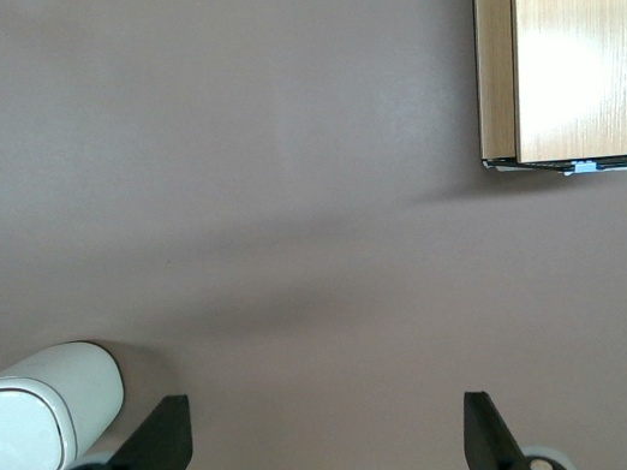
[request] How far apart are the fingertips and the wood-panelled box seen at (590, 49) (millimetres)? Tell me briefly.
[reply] 403mm, roughly.
